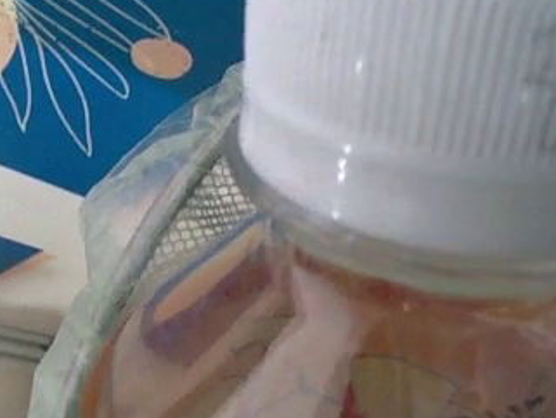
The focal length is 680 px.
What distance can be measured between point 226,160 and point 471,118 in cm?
14.2

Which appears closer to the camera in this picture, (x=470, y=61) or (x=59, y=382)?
(x=470, y=61)

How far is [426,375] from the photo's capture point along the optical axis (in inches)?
2.32

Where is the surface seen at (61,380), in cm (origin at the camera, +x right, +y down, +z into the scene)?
(-6.3, 5.0, 20.5)

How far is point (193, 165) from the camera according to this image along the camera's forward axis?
19.6cm

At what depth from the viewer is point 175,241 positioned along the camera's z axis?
0.672 ft

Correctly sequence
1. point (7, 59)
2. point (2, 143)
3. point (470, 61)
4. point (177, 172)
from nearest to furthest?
point (470, 61) < point (177, 172) < point (7, 59) < point (2, 143)

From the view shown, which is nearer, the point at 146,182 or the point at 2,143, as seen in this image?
the point at 146,182

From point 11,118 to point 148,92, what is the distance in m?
0.100

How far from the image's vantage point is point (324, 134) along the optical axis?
62mm

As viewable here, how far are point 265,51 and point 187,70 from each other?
0.350 m

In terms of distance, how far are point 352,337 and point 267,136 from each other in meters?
0.021

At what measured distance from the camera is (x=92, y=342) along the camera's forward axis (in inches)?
8.10

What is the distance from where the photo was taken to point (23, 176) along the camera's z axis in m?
0.530

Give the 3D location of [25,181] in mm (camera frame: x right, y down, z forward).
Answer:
(-190, -21, 536)

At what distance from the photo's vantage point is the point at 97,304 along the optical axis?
0.205m

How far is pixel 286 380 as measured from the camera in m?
0.061
